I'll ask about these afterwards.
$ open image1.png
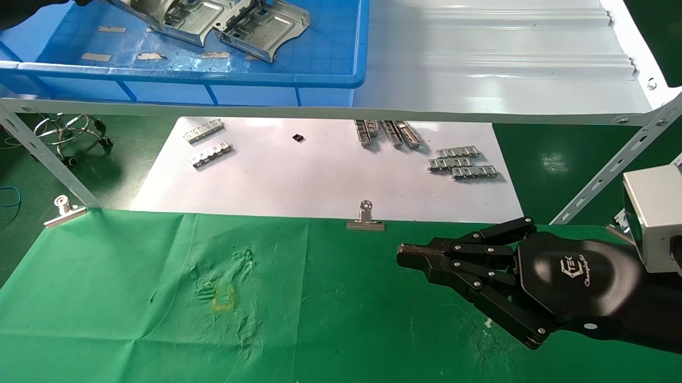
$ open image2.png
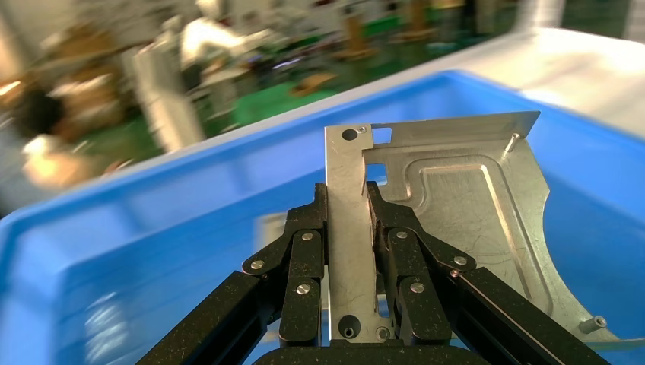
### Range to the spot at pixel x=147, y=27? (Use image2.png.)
12.1 feet.

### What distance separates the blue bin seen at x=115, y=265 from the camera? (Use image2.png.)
1.2 feet.

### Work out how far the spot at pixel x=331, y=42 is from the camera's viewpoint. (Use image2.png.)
12.2 feet.

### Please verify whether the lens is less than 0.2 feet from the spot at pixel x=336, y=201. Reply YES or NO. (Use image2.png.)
NO.

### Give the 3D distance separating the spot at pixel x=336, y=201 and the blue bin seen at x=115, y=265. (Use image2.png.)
1.0 feet.

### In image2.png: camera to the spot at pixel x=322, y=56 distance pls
12.3 feet.

